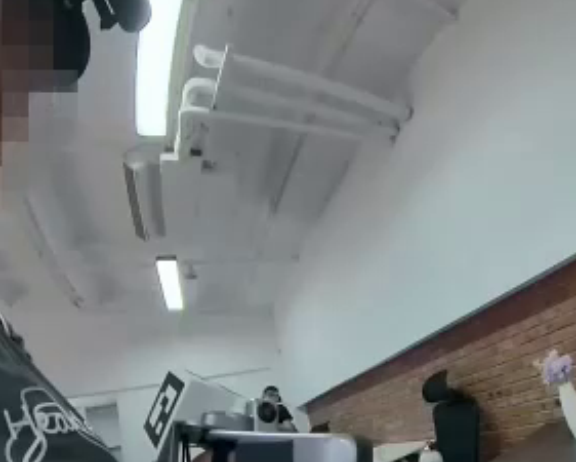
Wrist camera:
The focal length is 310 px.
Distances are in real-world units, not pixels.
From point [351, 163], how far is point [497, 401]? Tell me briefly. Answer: Approximately 2.28 m.
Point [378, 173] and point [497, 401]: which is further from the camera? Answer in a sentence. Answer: The more distant is point [378, 173].
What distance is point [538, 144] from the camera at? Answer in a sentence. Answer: The depth is 1.06 m.
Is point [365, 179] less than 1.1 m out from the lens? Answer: No.
